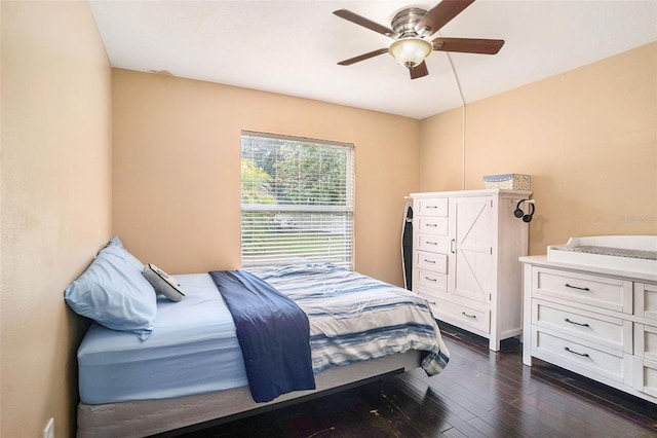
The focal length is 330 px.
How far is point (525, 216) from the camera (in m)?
3.178
